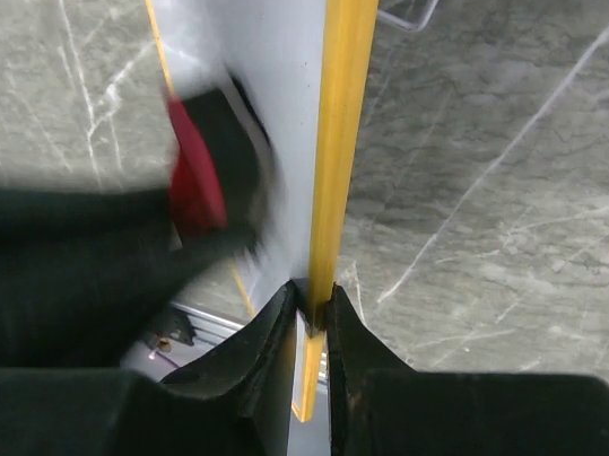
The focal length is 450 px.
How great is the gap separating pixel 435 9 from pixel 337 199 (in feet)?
0.481

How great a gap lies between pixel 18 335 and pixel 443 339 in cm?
33.3

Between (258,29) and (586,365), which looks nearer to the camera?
(258,29)

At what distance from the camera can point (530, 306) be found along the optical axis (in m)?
0.300

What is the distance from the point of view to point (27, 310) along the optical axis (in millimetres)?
96

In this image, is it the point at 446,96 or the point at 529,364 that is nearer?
the point at 446,96

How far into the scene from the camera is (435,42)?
21.4 cm

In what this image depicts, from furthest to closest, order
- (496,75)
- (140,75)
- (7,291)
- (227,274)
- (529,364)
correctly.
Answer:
(227,274), (529,364), (140,75), (496,75), (7,291)

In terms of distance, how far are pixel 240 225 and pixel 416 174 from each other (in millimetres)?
166

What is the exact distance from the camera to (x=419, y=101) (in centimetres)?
23.7

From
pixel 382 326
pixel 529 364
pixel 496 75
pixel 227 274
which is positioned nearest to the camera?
pixel 496 75

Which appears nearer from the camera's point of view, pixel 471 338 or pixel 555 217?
pixel 555 217

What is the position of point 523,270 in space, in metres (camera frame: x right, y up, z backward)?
(0.143, -0.028, -0.282)

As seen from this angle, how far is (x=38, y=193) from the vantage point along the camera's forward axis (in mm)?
113

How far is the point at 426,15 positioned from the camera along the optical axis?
0.208 metres

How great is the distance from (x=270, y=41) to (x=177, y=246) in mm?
62

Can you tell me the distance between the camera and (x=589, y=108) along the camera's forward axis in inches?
7.97

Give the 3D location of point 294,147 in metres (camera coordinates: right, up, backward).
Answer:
(-0.002, 0.019, -0.107)

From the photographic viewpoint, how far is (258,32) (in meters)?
0.108

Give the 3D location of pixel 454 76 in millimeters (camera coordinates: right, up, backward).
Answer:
(75, 76, -220)

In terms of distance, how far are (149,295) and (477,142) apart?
0.626 ft

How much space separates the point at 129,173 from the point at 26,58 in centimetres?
11.2

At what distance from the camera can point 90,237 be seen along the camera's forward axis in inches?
4.55
